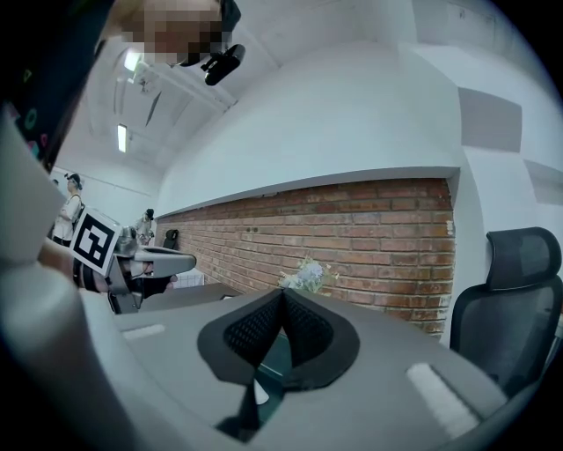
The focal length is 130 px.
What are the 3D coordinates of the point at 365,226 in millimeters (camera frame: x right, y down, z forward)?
(350, 13, 516)

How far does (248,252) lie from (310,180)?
580mm

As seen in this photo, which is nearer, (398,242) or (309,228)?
(398,242)

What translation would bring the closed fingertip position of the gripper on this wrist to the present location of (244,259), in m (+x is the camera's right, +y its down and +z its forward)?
(-0.250, 0.183, 0.736)

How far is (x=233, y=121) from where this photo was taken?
3.542 feet

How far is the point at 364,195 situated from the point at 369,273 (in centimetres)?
34.0

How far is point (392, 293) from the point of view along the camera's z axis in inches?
15.86

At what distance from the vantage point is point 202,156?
51.45 inches

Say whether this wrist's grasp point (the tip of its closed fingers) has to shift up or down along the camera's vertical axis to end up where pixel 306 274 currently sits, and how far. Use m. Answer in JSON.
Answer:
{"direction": "down", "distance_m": 0.113}

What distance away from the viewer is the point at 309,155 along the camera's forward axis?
1.857ft

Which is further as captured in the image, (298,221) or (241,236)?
(241,236)

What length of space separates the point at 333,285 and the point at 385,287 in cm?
21.9

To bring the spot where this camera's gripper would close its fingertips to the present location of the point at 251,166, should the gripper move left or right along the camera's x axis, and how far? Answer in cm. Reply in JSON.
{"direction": "left", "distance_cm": 19.4}

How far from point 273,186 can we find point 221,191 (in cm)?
46.5

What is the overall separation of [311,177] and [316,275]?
1.285 feet

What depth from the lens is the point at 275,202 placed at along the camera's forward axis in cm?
78.9

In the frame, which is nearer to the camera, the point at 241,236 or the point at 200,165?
the point at 241,236

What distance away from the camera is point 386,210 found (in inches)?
18.80

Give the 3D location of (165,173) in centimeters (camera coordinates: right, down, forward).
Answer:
(-336.7, -142.0, 291.2)

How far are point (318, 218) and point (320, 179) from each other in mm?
191

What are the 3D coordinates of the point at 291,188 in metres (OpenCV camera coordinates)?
(0.041, -0.184, 0.685)

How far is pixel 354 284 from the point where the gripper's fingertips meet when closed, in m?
0.535

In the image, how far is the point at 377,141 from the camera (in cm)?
41.2

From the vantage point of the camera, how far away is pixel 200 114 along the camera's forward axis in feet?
5.420

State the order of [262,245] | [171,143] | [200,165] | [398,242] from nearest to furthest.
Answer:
[398,242]
[262,245]
[200,165]
[171,143]

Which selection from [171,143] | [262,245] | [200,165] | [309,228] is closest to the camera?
[309,228]

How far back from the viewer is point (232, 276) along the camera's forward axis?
877 millimetres
